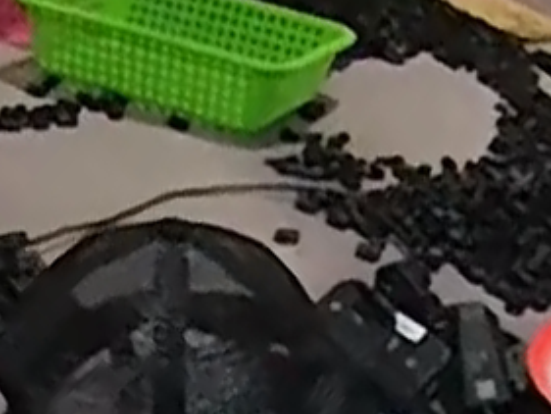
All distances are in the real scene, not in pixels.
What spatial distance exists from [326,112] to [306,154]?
116 millimetres

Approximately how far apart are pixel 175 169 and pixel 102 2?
0.298m

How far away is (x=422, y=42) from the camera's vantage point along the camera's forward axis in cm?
151.8

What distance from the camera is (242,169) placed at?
1.088 metres

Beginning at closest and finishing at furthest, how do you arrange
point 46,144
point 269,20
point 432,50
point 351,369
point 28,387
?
1. point 28,387
2. point 351,369
3. point 46,144
4. point 269,20
5. point 432,50

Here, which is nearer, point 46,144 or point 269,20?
point 46,144

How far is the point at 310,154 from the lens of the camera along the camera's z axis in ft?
3.746

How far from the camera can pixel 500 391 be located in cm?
77.4

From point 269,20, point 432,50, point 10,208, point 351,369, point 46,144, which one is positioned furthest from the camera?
point 432,50

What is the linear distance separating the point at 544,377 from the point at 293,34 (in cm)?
59.2

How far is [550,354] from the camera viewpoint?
77.6 cm

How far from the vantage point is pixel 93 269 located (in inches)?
25.77

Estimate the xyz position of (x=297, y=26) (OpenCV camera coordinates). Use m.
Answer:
(0.021, -0.174, 1.277)

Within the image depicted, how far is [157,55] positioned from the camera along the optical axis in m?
1.162

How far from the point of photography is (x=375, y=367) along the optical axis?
76.8cm

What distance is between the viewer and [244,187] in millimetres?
1054

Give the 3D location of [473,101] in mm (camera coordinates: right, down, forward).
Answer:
(200, -107, 1343)

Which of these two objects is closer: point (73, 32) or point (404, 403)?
point (404, 403)

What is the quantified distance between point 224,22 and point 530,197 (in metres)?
0.402

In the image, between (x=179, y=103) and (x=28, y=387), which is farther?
(x=179, y=103)

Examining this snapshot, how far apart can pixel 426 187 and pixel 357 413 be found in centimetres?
39.8

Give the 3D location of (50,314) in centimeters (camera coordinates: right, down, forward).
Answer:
(-11.3, 5.4, 65.7)

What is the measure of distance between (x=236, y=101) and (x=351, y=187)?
141mm
